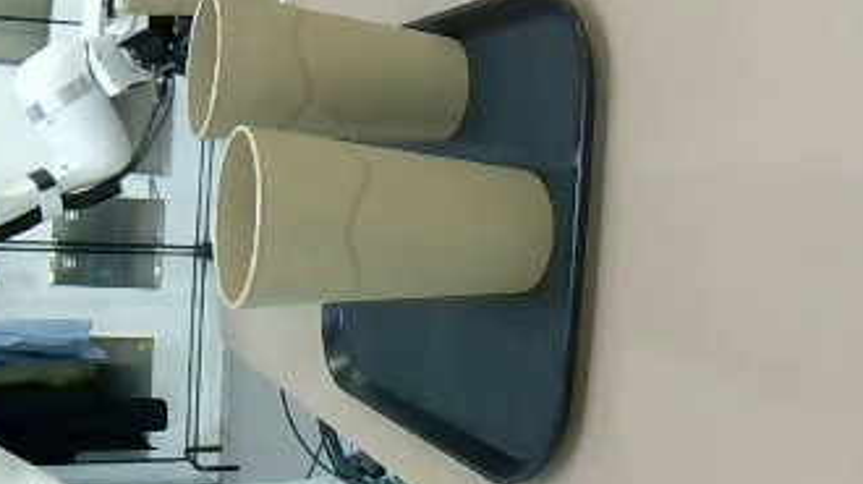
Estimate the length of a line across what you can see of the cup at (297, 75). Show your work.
Physical size ≈ 16.6 cm
Edge pixels: (190, 60), (467, 99)
Size in pixels = √((467 - 190)² + (99 - 60)²) = 280 px
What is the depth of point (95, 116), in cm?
109.4
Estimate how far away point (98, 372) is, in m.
3.992
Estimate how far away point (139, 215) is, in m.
4.119
